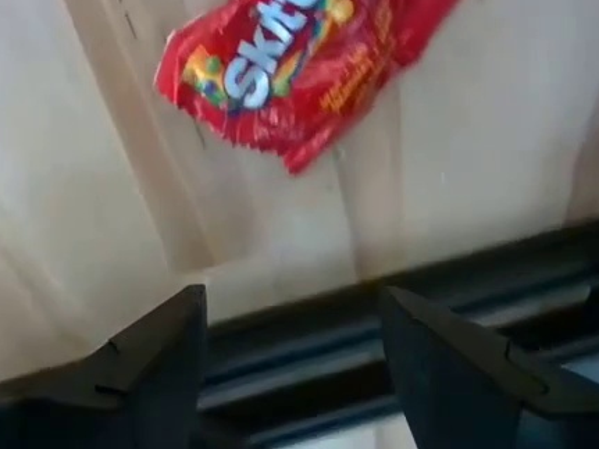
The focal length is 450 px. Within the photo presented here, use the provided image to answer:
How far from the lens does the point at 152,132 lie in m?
0.137

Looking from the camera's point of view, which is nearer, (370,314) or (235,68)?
(235,68)

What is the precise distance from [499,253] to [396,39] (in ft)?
0.374

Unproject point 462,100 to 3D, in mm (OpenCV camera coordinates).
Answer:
(56, -43, 162)

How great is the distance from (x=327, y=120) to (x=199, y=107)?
0.126ft

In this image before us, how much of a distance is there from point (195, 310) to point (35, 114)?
0.273 feet

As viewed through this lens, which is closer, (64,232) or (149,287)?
(64,232)

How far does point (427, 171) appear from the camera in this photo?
175mm

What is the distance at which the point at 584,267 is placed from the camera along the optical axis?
20.6 cm

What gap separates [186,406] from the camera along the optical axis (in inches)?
3.35

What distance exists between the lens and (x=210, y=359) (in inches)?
7.14

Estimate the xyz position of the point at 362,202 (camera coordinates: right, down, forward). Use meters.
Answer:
(0.023, -0.008, 0.174)

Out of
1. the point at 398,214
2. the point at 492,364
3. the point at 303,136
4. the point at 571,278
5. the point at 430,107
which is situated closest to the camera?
the point at 492,364

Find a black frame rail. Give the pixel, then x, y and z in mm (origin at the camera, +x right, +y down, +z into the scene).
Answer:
(473,292), at (73, 29, 200)

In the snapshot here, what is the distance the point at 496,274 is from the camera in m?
0.202

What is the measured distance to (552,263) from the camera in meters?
0.206

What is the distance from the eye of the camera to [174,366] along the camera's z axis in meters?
0.075

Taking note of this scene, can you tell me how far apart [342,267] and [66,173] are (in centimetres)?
11.1
